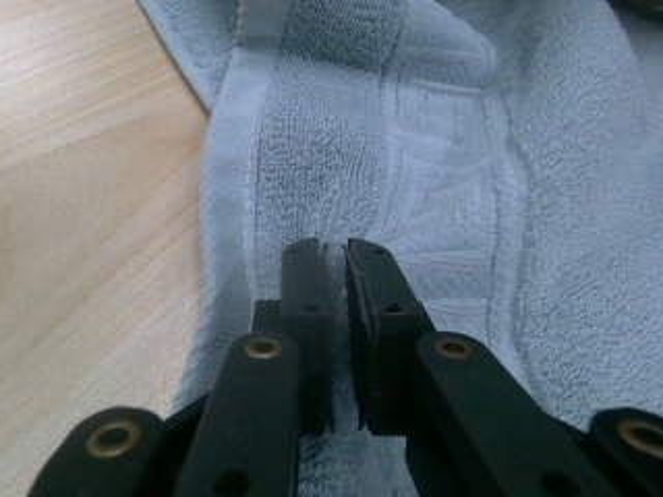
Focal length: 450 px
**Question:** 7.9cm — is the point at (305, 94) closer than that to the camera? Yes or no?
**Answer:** No

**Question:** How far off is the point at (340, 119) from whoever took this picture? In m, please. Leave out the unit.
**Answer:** 0.149

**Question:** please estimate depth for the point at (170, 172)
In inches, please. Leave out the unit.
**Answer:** 5.1

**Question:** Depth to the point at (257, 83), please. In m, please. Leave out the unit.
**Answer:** 0.150

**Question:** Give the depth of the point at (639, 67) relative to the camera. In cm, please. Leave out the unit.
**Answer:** 21.6

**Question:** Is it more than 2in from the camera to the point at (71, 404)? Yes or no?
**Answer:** Yes

